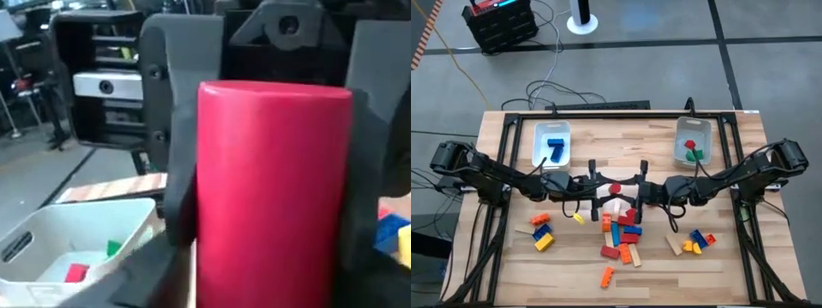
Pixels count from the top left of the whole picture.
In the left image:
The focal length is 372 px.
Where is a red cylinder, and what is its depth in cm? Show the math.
Location: (274, 220)
Edge pixels: (197, 226), (337, 230)
Apparent size = √((337 − 197)² + (230 − 226)²) = 140 px
Actual size ≈ 2.9 cm
Distance = focal length × actual size / apparent size = 372 × 2.9 / 140 = 7.7 cm
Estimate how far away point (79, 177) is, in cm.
320.4
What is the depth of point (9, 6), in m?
4.28
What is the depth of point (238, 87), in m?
0.07
